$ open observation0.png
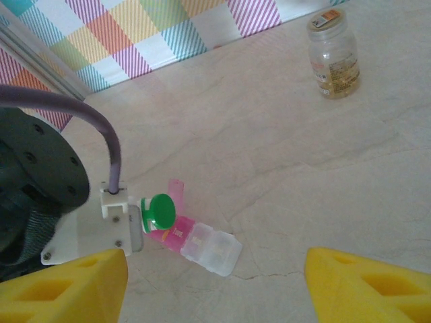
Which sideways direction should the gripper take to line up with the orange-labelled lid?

right

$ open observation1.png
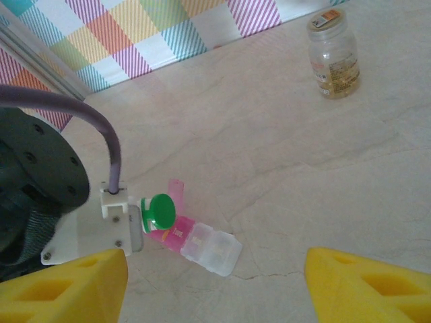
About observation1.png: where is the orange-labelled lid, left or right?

right

